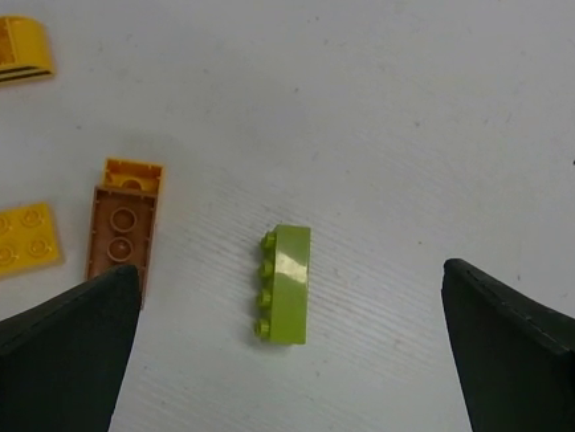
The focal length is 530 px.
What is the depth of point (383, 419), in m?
0.307
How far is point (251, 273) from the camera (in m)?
0.310
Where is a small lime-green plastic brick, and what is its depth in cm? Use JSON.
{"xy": [284, 270], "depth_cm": 28.3}
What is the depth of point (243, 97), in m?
0.337
